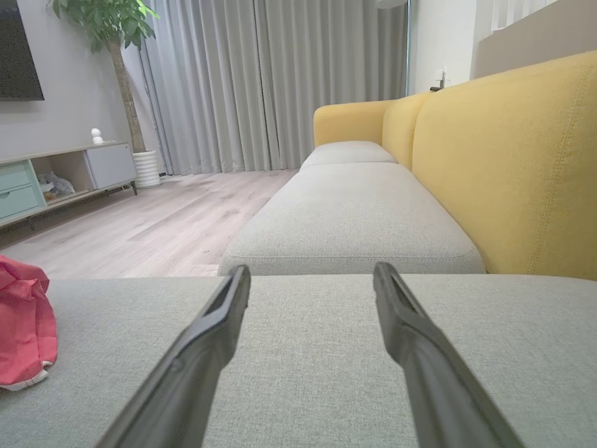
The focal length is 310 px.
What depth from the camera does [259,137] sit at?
3.647 m

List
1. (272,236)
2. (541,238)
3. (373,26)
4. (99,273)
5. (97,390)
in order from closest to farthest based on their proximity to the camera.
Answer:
(97,390) < (541,238) < (272,236) < (99,273) < (373,26)

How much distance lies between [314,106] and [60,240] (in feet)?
8.749

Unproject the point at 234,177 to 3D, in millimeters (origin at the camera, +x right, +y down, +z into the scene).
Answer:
(-708, -504, 3453)

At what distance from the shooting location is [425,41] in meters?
2.434

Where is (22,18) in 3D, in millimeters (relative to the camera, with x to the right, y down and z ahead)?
(-2023, -1511, 2294)

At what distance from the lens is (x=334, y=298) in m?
0.387

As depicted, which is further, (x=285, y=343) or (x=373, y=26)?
(x=373, y=26)

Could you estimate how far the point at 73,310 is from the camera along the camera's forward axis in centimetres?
40.6

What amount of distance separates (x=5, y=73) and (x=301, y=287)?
2.820m

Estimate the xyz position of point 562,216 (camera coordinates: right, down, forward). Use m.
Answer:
(0.434, -0.014, 0.483)

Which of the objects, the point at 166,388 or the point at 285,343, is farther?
the point at 285,343

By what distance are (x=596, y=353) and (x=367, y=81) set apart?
347.3cm

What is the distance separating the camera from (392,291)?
0.090m

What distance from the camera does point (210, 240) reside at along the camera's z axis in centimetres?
166.4

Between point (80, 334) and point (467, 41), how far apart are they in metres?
1.961

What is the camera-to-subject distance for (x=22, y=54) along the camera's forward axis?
221.6 centimetres

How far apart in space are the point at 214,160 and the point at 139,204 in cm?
140.7

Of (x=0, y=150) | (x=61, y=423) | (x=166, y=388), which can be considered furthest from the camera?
(x=0, y=150)

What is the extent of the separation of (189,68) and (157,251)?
2.721m

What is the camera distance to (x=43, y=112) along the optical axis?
7.979ft

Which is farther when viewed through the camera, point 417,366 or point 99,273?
point 99,273

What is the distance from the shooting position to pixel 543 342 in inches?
11.15
